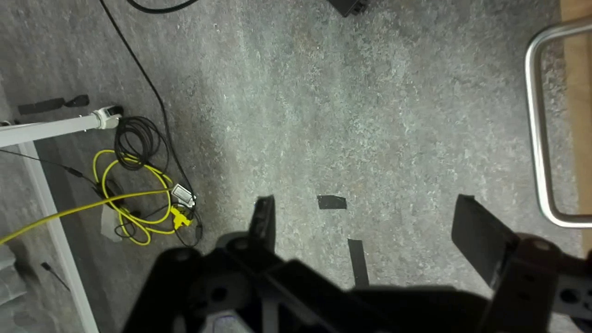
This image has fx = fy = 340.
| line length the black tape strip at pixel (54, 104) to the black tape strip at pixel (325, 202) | 55.6 inches |
